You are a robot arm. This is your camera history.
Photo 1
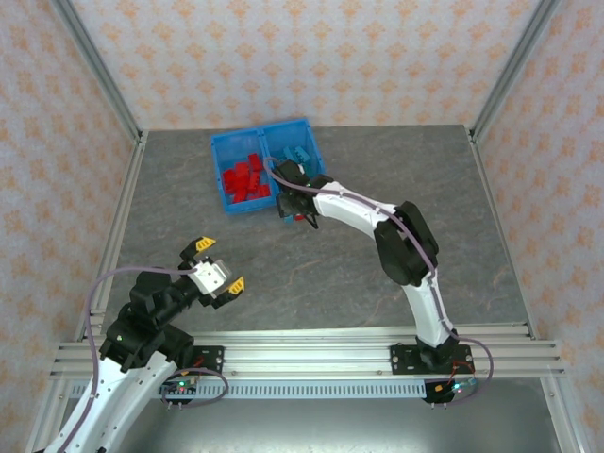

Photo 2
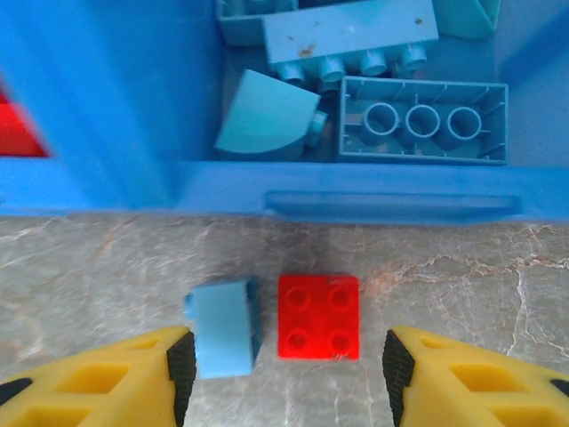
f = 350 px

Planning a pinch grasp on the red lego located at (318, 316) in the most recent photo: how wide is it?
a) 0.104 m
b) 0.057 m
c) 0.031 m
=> c)
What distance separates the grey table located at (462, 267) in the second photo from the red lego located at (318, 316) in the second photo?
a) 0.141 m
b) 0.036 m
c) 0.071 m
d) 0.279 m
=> c)
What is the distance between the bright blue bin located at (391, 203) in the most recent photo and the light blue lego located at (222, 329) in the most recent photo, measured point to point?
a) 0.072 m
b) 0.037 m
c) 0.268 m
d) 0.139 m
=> a)
